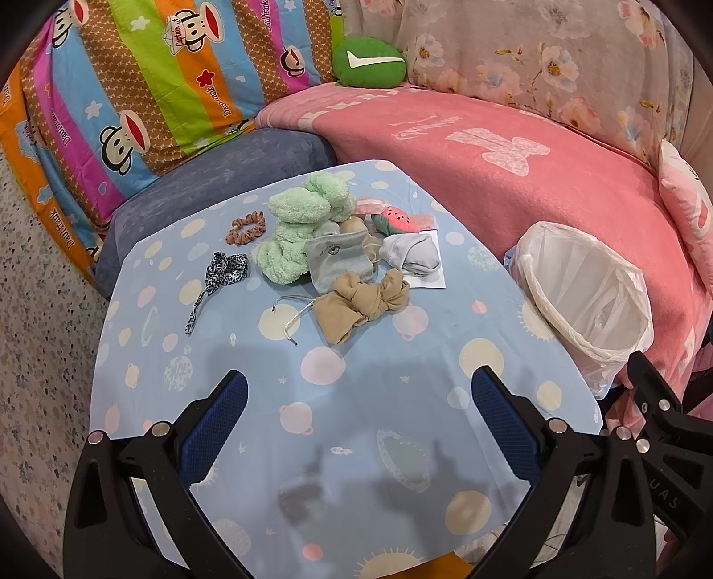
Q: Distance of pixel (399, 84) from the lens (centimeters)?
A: Around 107.0 cm
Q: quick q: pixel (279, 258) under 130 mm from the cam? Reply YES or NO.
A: NO
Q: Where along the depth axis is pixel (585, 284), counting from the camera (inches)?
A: Around 15.2 in
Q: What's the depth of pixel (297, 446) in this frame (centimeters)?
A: Around 23.2 cm
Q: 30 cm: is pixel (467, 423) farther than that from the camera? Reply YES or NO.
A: NO
